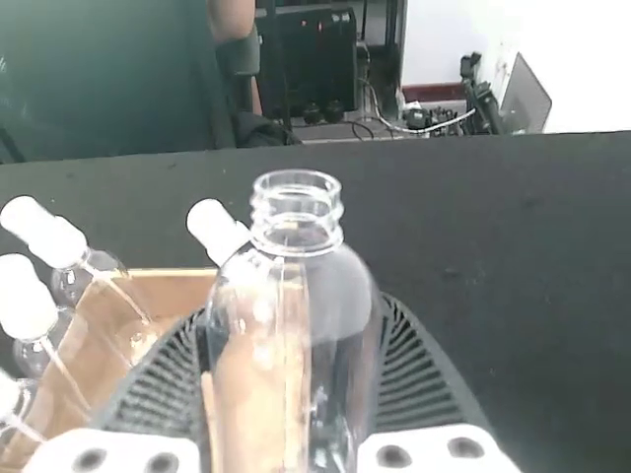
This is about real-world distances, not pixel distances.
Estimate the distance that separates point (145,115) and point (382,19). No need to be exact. Around 1.03 metres.
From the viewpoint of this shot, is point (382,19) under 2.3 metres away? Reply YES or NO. YES.
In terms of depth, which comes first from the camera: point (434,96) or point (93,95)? Point (93,95).
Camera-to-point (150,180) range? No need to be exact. Around 0.43 metres.
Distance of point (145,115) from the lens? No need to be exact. Around 0.67 metres.
